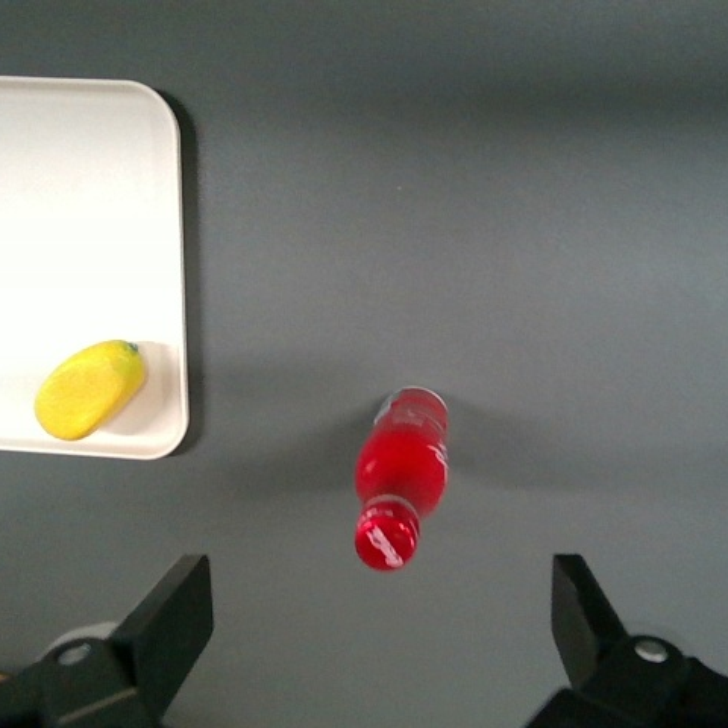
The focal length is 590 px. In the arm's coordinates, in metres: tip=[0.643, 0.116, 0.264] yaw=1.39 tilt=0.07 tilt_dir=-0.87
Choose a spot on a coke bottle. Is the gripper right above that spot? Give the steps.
Coke bottle: pixel (402, 473)
Spot straight below the gripper: (416, 370)
Gap right in the image: about -0.002 m
Gap up in the image: about -0.028 m
Image right, in the arm's axes = (cos(yaw), sin(yaw)) = (cos(1.39), sin(1.39)) = (0.180, 0.984)
Image up, in the arm's axes = (-sin(yaw), cos(yaw)) = (-0.984, 0.180)
Move = gap right * image right + gap up * image up = -0.002 * (0.180, 0.984) + (-0.028) * (-0.984, 0.180) = (0.027, -0.007) m
Target = tip + move = (0.643, 0.116) + (0.027, -0.007) = (0.670, 0.109) m
Distance to move = sqrt(0.027^2 + (-0.007)^2) = 0.028 m
Lined up (within 0.02 m)? 0.028 >= 0.02, so no
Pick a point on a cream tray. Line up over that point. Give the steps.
Cream tray: pixel (43, 197)
Spot straight below the gripper: (416, 370)
Gap right in the image: about -0.263 m
Gap up in the image: about 0.128 m
Image right, in the arm's axes = (cos(yaw), sin(yaw)) = (cos(1.39), sin(1.39)) = (0.180, 0.984)
Image up, in the arm's axes = (-sin(yaw), cos(yaw)) = (-0.984, 0.180)
Move = gap right * image right + gap up * image up = -0.263 * (0.180, 0.984) + 0.128 * (-0.984, 0.180) = (-0.173, -0.236) m
Target = tip + move = (0.643, 0.116) + (-0.173, -0.236) = (0.470, -0.120) m
Distance to move = sqrt((-0.173)^2 + (-0.236)^2) = 0.293 m
Lined up to begin with (within 0.02 m)? 0.293 >= 0.02, so no
